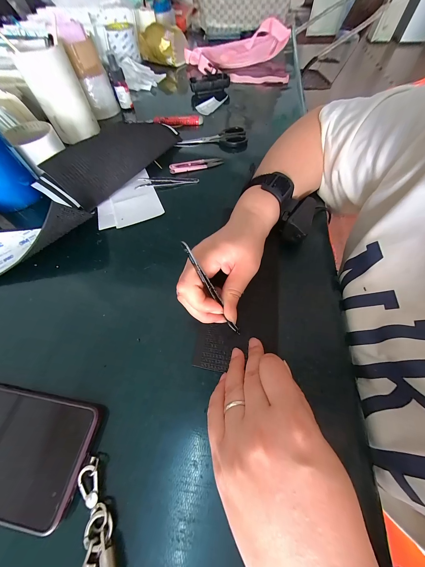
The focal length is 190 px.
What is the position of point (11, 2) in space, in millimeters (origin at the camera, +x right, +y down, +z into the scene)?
(-1113, -1555, 1078)

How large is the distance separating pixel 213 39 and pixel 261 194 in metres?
1.039

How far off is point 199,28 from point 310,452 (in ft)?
4.344

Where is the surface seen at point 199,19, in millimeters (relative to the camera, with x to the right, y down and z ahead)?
(-52, -1055, 777)

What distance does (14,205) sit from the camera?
329 millimetres

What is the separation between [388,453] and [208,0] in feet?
4.447

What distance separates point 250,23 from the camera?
0.768 meters

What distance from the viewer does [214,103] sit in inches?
19.65

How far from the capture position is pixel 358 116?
22.3cm

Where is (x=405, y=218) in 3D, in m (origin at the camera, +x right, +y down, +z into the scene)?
(0.185, -0.063, 0.187)

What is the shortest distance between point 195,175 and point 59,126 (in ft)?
1.014

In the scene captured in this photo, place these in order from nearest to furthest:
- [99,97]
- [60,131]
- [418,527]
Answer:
1. [418,527]
2. [60,131]
3. [99,97]

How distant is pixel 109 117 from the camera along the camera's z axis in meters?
0.489

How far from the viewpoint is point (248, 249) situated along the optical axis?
0.196 metres

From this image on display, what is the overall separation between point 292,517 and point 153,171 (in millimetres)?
460

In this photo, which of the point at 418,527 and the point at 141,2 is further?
the point at 141,2

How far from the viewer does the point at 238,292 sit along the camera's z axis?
198mm

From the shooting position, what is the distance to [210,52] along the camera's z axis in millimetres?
591

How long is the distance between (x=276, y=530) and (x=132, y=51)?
105.7 cm

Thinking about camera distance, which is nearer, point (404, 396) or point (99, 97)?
point (404, 396)

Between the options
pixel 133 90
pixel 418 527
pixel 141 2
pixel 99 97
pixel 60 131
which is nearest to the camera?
pixel 418 527

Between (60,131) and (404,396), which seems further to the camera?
(60,131)

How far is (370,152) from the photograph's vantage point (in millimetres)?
214
